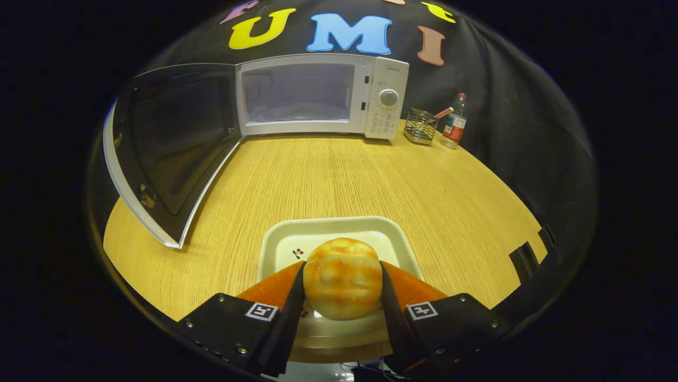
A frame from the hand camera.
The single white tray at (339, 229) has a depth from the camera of 18.2 cm.
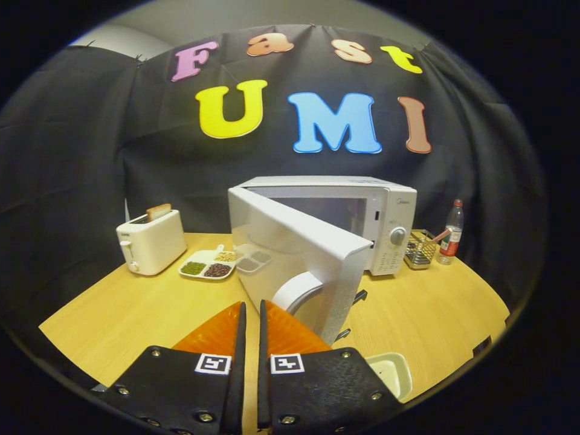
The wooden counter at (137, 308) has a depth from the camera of 27.7 cm.
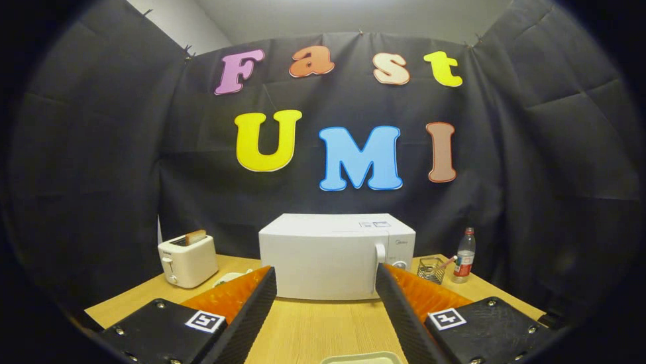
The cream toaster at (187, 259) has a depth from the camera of 49.7 cm.
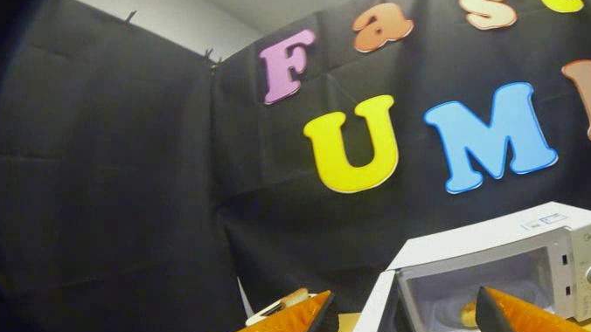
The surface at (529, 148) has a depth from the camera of 58.1 cm.
